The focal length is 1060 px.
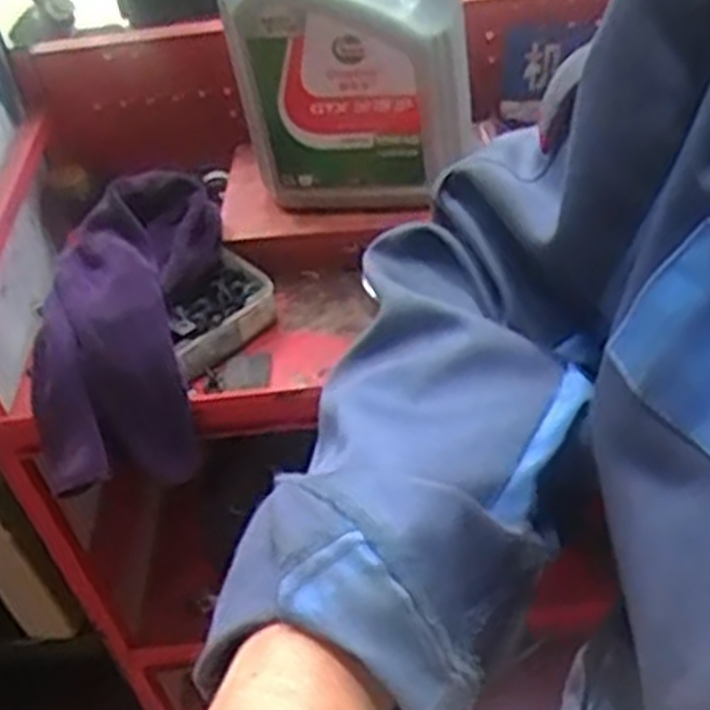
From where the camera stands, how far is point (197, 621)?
1.067m

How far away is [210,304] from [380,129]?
7.63 inches

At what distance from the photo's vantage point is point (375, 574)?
0.287 metres

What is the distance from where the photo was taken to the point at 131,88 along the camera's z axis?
0.961 metres

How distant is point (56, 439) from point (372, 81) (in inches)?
14.01

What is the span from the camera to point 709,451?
28.5 cm

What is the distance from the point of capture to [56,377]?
787 millimetres

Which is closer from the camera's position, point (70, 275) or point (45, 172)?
point (70, 275)

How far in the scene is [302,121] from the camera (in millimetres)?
840

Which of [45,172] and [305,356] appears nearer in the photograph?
[305,356]

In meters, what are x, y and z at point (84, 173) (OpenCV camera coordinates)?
(-0.252, -0.170, 1.013)

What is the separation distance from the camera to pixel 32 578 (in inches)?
42.58

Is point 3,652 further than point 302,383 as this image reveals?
Yes

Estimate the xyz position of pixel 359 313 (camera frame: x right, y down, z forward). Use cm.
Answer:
(0.4, -3.4, 88.1)

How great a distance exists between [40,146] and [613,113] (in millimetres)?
749

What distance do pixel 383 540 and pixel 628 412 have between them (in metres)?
0.078

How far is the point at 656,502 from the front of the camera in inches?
11.50

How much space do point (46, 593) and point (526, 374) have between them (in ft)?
2.877

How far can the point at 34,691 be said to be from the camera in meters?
1.411

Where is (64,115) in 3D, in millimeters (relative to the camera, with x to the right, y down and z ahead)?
(-258, -213, 965)

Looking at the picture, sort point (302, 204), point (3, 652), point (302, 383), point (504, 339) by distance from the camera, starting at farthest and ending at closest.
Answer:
point (3, 652), point (302, 204), point (302, 383), point (504, 339)

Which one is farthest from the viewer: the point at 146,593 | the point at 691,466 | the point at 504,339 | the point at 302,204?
the point at 146,593
